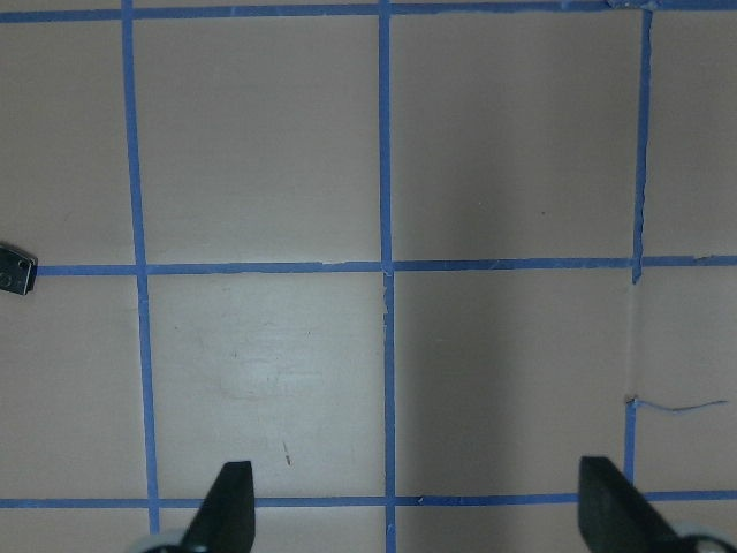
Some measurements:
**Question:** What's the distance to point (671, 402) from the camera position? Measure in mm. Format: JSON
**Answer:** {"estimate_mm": 533}

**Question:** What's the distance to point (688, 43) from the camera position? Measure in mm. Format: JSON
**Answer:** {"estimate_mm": 497}

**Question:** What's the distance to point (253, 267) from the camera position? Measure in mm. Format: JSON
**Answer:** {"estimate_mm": 522}

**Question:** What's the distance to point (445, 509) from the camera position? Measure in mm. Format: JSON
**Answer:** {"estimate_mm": 545}

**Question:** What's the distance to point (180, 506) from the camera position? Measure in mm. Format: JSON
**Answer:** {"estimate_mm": 547}

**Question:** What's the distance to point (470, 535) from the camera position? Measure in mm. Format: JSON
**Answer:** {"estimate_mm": 548}

